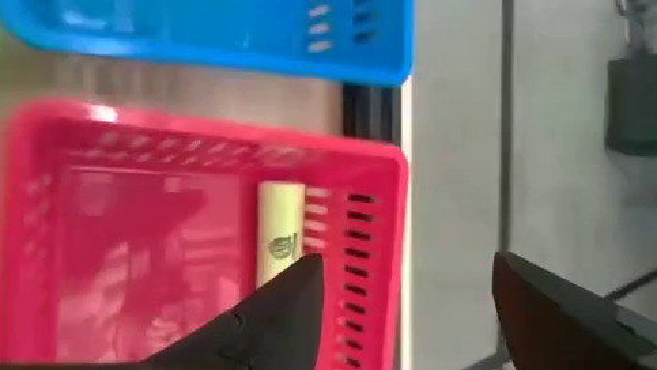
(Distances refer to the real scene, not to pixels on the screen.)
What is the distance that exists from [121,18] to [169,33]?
0.051 ft

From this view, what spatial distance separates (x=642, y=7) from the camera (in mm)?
2194

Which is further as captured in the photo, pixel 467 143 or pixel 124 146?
pixel 467 143

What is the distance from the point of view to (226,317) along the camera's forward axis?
0.241 ft

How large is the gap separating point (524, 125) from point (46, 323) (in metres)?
1.713

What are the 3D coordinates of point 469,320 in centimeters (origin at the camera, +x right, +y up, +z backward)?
(49.4, -47.1, -148.8)

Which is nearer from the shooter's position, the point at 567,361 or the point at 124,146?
the point at 567,361

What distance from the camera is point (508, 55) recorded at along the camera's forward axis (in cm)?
154.4

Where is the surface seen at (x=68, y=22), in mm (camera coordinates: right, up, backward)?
(-81, 51, -144)

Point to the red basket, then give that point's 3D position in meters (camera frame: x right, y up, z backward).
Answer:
[108, 231], at (-0.074, -0.016, -0.154)

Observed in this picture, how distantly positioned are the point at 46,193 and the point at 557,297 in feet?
0.442

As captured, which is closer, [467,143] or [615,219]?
[467,143]

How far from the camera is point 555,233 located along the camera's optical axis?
5.858 feet

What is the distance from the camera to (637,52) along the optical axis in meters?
2.155

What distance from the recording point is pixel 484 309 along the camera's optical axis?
5.035 ft

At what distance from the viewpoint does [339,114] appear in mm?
203

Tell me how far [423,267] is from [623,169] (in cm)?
147.0

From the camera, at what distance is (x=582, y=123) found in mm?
1865
